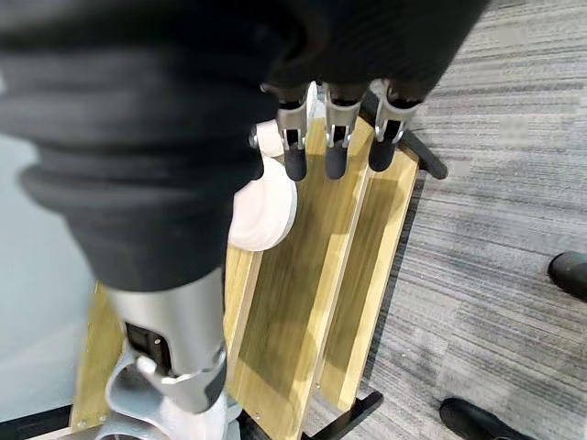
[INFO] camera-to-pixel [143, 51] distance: 37mm
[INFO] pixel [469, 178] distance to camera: 566mm
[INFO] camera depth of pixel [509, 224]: 520mm
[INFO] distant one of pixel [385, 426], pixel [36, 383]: Pixel [385, 426]
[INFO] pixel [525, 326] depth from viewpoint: 493mm
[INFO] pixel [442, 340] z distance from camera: 572mm
